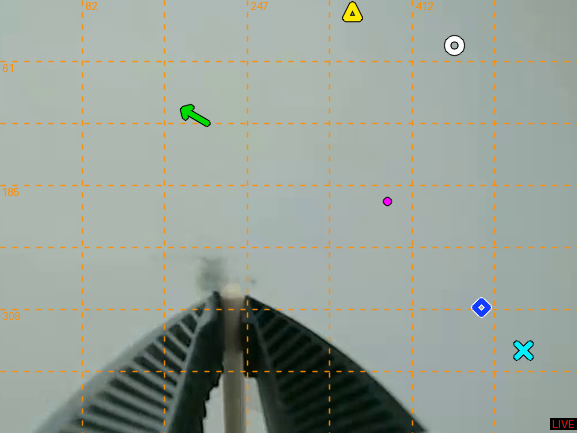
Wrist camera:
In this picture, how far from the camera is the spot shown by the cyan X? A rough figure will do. About 49 cm.
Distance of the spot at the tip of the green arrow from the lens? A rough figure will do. About 39 cm.
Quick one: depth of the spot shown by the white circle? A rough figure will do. About 46 cm.
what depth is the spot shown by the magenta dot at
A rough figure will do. About 45 cm.
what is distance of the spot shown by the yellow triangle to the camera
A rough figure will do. About 43 cm.
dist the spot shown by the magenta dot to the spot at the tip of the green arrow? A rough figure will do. About 19 cm.
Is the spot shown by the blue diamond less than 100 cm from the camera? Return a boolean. True
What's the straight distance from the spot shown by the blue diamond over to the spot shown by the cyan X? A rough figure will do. About 6 cm.
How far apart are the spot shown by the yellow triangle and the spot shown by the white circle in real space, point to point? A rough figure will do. About 10 cm.
